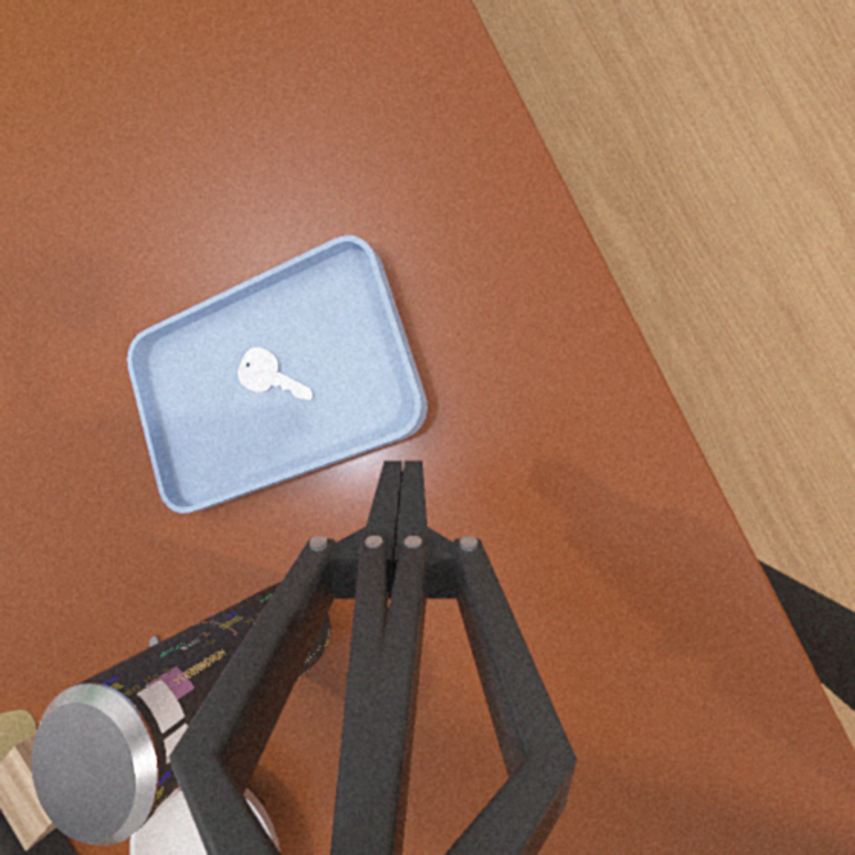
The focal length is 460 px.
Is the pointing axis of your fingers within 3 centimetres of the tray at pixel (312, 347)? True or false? False.
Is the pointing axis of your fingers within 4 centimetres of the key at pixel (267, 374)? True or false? False.
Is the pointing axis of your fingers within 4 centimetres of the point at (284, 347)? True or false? False.
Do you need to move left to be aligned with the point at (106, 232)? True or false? True.
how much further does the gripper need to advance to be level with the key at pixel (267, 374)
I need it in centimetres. 12.5
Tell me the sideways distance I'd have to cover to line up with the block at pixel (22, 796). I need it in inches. left by 10.1
